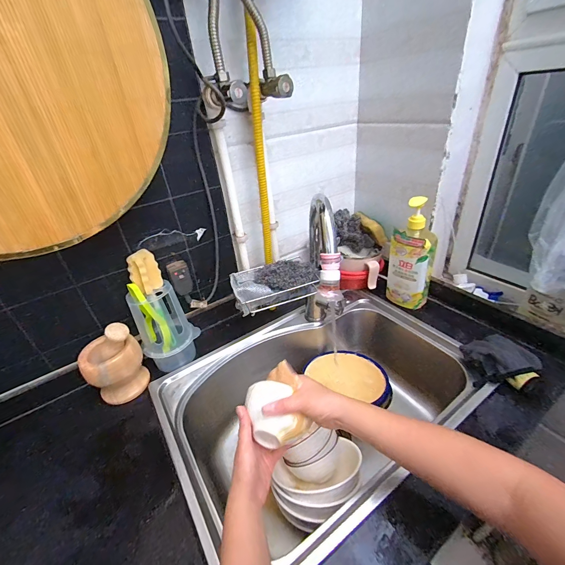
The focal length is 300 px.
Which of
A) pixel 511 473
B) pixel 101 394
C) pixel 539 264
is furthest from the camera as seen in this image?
pixel 101 394

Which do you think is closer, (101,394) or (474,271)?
(101,394)

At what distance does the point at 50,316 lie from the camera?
57.7 centimetres

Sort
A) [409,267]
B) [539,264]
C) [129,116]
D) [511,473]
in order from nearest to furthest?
1. [511,473]
2. [129,116]
3. [539,264]
4. [409,267]

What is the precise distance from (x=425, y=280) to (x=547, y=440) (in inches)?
17.61

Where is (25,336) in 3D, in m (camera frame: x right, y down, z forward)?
(-0.484, 0.101, 0.558)

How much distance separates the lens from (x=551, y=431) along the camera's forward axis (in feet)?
2.159

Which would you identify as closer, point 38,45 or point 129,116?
point 38,45

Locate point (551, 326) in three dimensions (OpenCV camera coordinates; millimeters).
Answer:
(520, 85, 573)

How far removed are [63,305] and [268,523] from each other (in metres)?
0.577

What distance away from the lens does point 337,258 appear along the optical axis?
0.443m

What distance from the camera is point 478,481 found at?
0.313 metres

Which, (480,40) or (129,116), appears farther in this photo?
(480,40)

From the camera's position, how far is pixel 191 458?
19.22 inches

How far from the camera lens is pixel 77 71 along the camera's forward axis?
373 millimetres

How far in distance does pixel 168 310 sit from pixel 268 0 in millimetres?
619

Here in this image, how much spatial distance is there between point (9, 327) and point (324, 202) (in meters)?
0.607

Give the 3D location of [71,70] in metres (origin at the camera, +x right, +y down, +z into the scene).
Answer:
(-0.263, -0.263, 0.368)

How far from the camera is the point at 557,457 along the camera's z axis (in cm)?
66.7

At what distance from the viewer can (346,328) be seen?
80.7cm

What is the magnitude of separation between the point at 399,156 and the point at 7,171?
0.731 m

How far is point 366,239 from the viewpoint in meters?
0.875

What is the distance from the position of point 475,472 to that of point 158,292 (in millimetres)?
557
